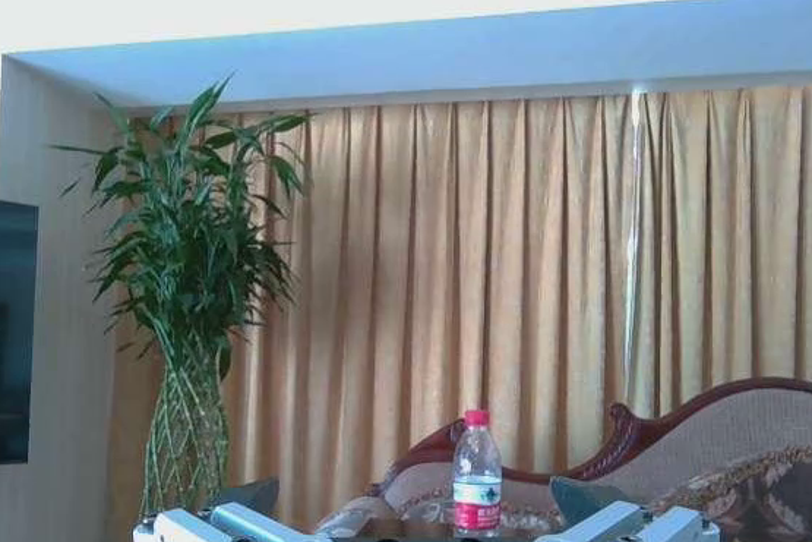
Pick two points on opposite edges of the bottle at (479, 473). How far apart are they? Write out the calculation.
Physical span ≈ 6.0 cm
Opposite edges: (454, 473), (501, 473)
Span in the image = 501 - 454 = 47 px
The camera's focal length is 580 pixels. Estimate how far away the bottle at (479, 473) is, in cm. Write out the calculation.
Distance from the camera = focal length * physical span / span in the image = 580 * 6.0 / 47 = 74.0 cm
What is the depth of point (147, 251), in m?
2.064
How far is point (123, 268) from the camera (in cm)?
212.9
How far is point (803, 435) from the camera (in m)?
1.860
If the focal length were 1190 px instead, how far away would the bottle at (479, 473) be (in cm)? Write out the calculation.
Distance from the camera = focal length * physical span / span in the image = 1190 * 6.0 / 47 = 151.9 cm
